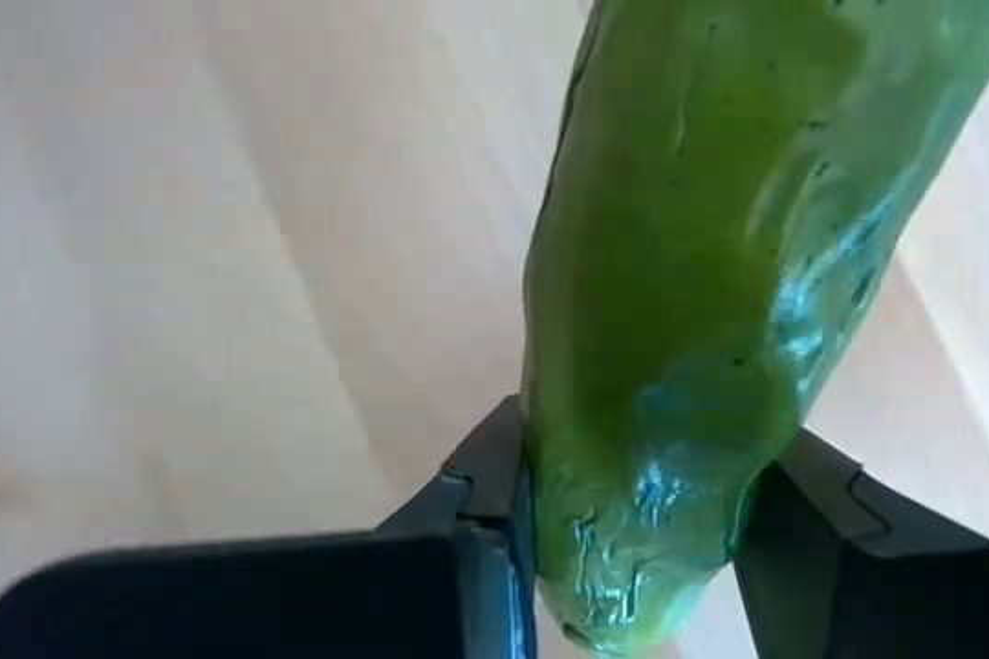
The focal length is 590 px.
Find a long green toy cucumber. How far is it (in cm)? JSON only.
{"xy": [722, 257], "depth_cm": 6.0}
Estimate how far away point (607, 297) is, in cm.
6.6
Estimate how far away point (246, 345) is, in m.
0.142
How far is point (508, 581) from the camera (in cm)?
6.3
